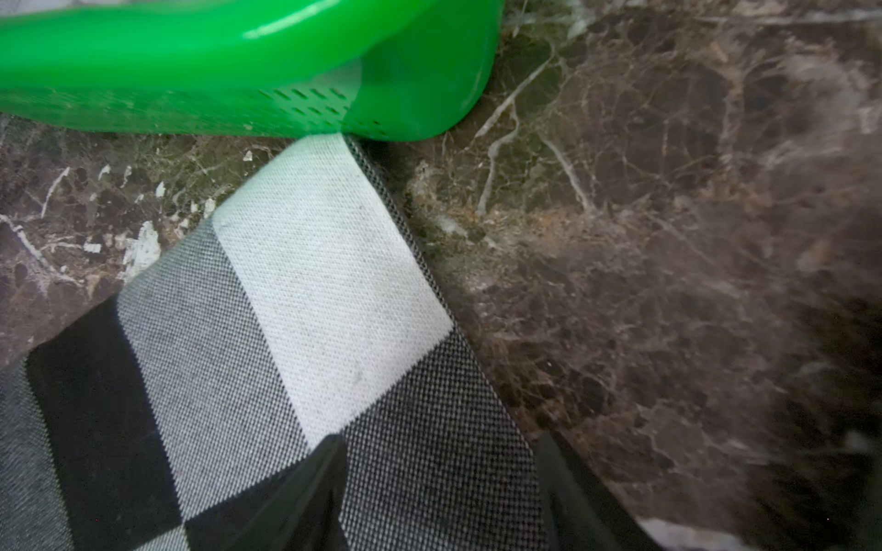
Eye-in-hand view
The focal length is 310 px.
what depth is the basket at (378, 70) at
(in centimeters) ~8.5 centimetres.
What left-right and up-down translation of the end effector aligns it with the basket, leaving depth alone (centimeters)? Left 1.7 centimetres; up 9.7 centimetres.
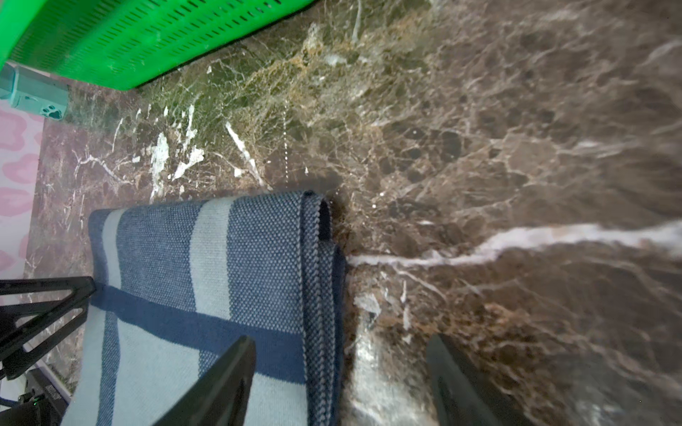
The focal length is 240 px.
what depth is the green basket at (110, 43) at
(in centimeters) ~17.9 centimetres.
What left-right and up-down translation of the end effector aligns it with the green basket, leaving depth alone (centimeters)? Left 17.4 centimetres; up 11.5 centimetres.
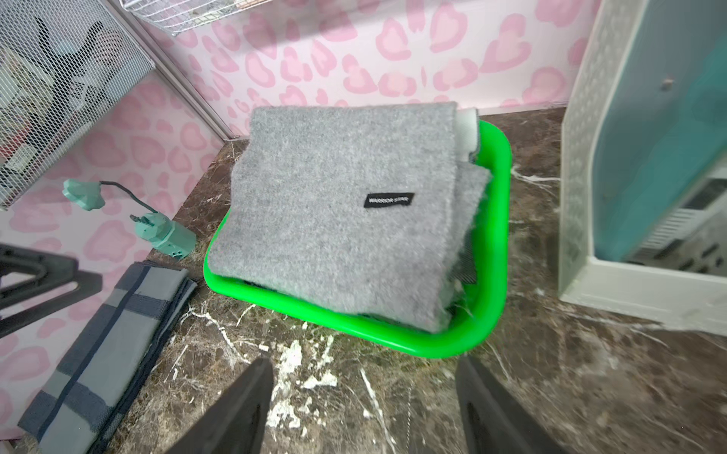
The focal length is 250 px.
what depth is the green basket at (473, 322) at
(in centimeters) ~20.7 centimetres.
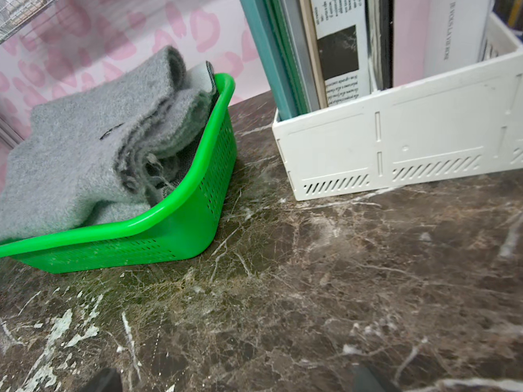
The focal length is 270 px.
what depth is the green basket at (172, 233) at
(in centimeters) ~25.8 centimetres.
